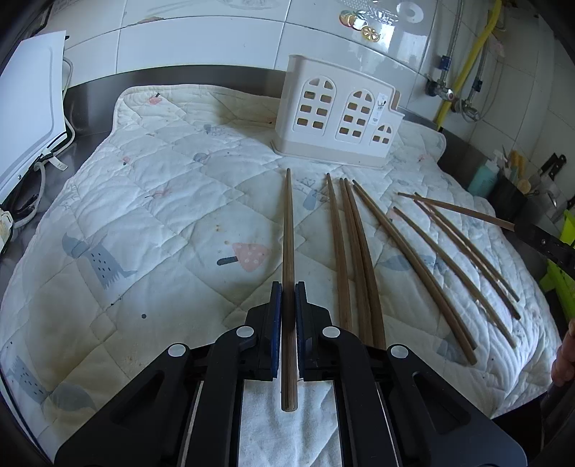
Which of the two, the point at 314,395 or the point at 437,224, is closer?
the point at 314,395

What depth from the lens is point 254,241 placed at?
16.6cm

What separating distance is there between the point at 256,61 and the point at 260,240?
36.5cm

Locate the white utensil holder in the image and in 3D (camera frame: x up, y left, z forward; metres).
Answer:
(338, 115), at (0.158, -0.066, 0.265)

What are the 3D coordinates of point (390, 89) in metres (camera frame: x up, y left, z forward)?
(0.204, -0.144, 0.244)

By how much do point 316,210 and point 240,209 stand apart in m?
0.072

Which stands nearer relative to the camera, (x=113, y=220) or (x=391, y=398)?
(x=391, y=398)

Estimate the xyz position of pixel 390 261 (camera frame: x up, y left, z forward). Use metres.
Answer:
(-0.026, -0.090, 0.182)

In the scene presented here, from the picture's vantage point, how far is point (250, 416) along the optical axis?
79mm

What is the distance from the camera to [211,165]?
0.775 feet

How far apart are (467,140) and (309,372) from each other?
81.5 centimetres

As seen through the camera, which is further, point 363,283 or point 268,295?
point 363,283

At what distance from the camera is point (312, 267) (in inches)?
6.34

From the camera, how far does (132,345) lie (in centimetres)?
8.8

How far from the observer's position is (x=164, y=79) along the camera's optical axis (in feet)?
0.932

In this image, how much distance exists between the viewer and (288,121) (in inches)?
10.50

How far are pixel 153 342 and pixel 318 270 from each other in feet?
0.397

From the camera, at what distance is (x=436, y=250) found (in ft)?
0.688
